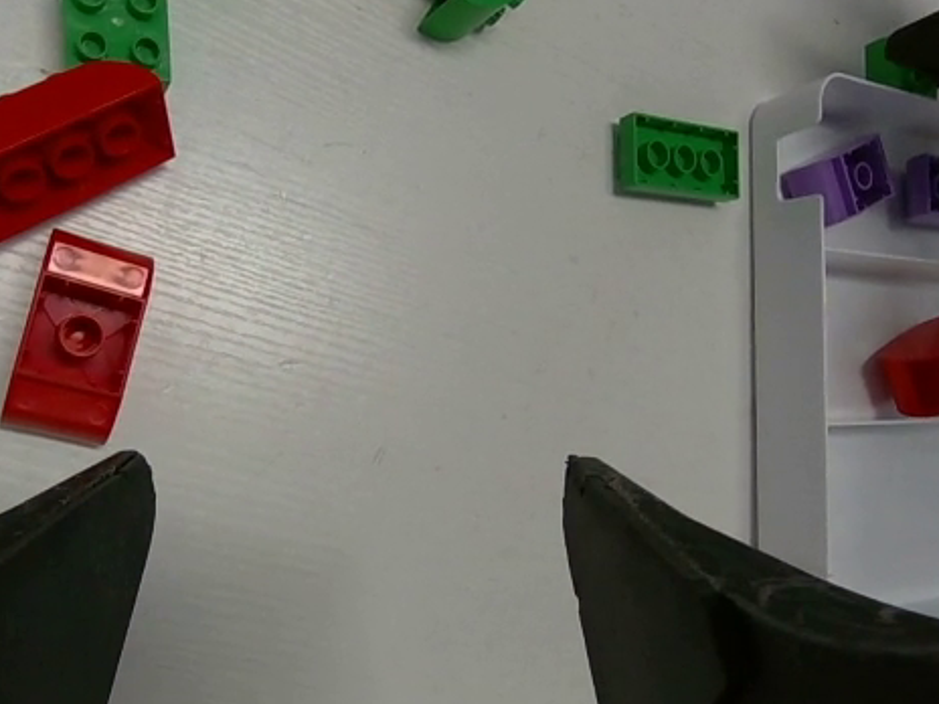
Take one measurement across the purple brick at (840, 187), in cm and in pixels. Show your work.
Physical span ≈ 3.0 cm
Opposite edges: (827, 157), (852, 215)
Apparent span = √((852 - 827)² + (215 - 157)²) = 63 px
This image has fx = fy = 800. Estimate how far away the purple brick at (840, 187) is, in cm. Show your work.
Distance = focal length × physical span / apparent span = 800 × 3.0 / 63 = 38.1 cm
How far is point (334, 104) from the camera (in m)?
0.295
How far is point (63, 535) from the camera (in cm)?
10.9
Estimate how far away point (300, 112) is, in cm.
28.9
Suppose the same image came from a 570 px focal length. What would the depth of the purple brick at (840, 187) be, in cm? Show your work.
Distance = focal length × physical span / apparent span = 570 × 3.0 / 63 = 27.1 cm
